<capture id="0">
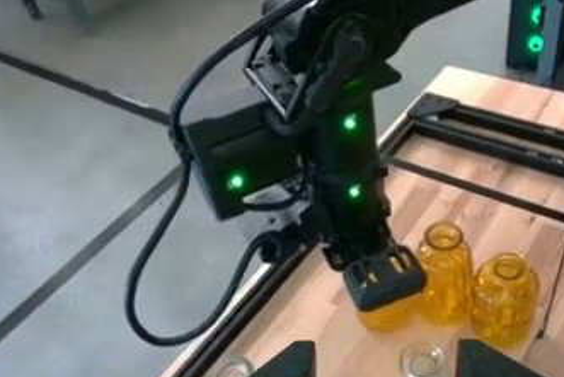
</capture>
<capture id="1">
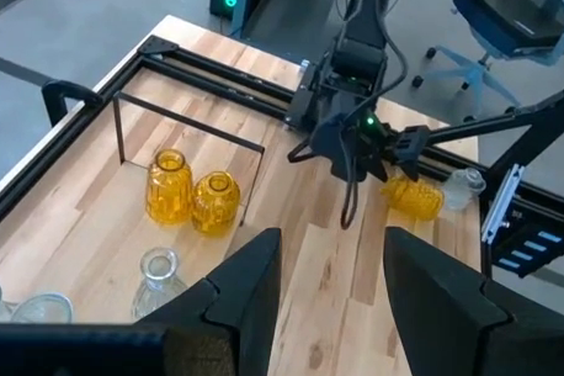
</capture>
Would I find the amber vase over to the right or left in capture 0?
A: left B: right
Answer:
B: right
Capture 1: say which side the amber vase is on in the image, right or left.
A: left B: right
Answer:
A: left
